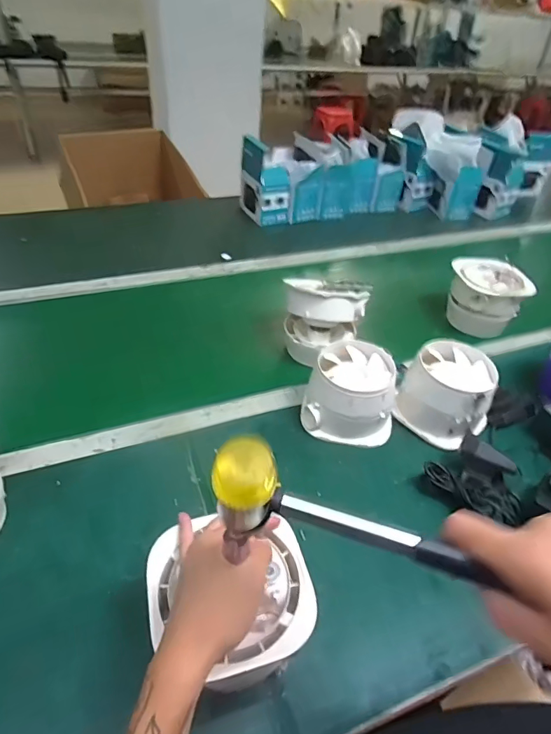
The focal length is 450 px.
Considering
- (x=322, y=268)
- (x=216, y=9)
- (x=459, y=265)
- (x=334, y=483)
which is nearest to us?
(x=334, y=483)

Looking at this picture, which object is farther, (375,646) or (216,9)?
(216,9)

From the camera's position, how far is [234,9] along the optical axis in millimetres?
1943

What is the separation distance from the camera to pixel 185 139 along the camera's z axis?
228.2 centimetres

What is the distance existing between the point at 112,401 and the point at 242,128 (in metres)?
1.95

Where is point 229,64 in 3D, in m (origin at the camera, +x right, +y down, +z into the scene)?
(-0.215, -1.412, 2.086)

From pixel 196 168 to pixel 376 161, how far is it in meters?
1.46

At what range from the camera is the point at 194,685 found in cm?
30.4

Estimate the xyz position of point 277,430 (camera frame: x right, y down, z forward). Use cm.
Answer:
(0.3, 9.2, 64.3)

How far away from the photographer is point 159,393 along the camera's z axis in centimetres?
82.2

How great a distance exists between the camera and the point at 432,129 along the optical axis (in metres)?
1.20

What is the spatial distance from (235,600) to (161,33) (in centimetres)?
238.8

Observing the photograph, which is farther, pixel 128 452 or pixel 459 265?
pixel 459 265

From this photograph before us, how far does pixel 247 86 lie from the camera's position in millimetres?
2153

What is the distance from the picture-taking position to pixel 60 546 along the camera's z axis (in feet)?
1.67

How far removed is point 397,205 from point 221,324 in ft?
2.40

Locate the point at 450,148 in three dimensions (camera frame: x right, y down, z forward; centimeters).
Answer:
(46.8, -58.4, 119.4)

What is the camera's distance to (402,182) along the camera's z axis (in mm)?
1255

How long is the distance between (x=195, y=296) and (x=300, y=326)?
0.23 metres

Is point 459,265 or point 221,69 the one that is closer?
point 459,265

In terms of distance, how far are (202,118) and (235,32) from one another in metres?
0.39

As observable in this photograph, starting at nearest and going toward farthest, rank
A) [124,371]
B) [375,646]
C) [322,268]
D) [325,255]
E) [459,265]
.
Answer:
[375,646] → [124,371] → [459,265] → [325,255] → [322,268]

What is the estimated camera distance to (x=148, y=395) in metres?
0.81
